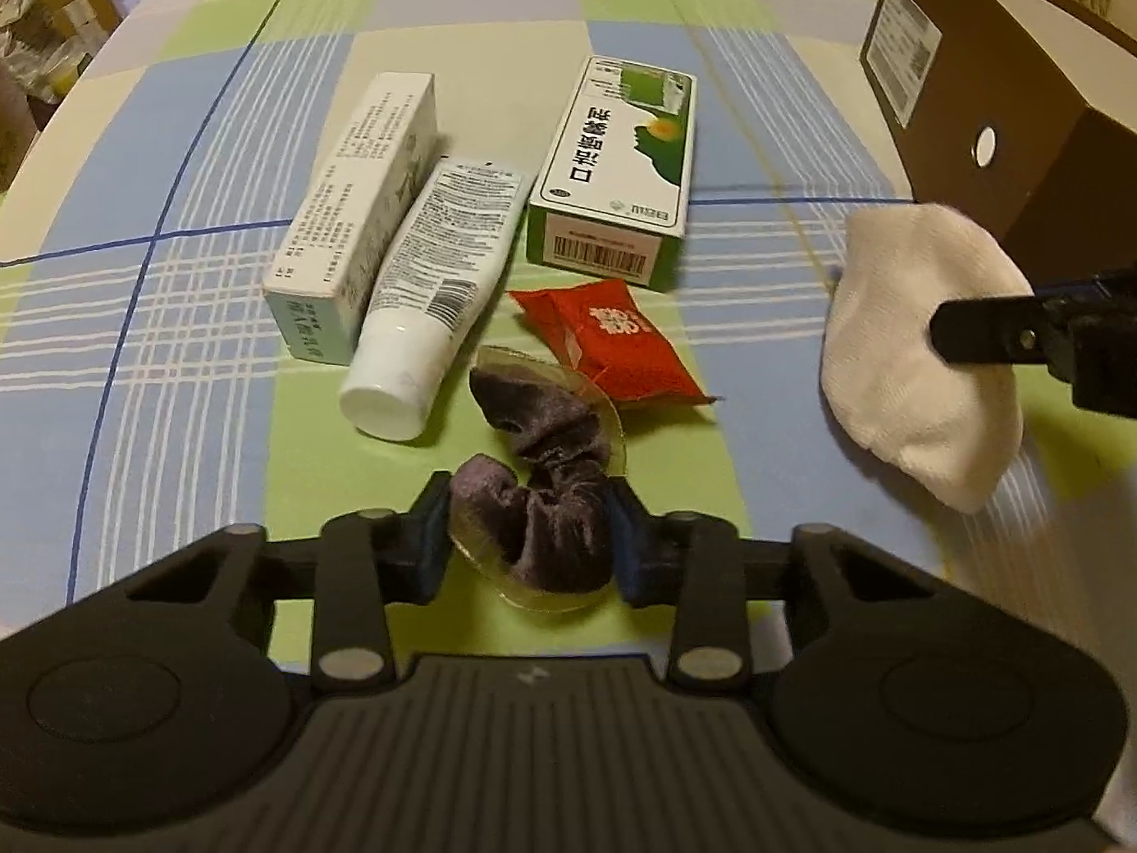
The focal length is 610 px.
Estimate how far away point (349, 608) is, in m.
0.07
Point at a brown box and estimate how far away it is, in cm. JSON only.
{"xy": [1029, 116], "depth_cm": 17.0}
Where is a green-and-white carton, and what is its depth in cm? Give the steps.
Pixel: (610, 198)
Opposite edges: (549, 156), (689, 184)
Size in pixels = sqrt((689 - 549)**2 + (184 - 156)**2) = 143 px
Real size ~ 5.4 cm
Distance = focal length * real size / size in pixels = 610 * 5.4 / 143 = 23.0 cm
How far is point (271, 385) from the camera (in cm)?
19.8
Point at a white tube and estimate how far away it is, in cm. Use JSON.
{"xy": [441, 268], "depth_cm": 21.3}
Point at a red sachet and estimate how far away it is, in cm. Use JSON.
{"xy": [596, 331], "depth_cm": 18.4}
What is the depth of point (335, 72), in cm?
31.2
